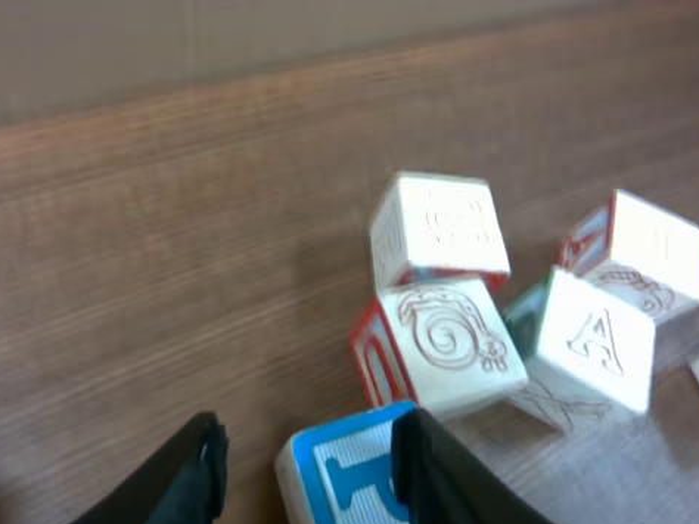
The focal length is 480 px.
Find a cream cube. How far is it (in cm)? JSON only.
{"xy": [633, 250], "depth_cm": 14.5}
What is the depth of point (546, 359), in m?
0.119
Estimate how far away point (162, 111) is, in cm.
18.7
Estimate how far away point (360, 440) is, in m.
0.100
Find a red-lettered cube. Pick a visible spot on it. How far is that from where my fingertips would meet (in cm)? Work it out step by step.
Where the fingertips would meet: at (310, 436), depth ≈ 9.5 cm
Red-lettered cube: at (437, 359), depth ≈ 11.8 cm
Forward = object depth - fingertip depth = 11.8 - 9.5 = 2.3 cm
Right of the fingertips ≈ 3.1 cm
Down from the fingertips ≈ -1.1 cm
Total distance = √(forward² + right² + down²) = √(2.3² + 3.1² + (-1.1)²) = 4.0 cm
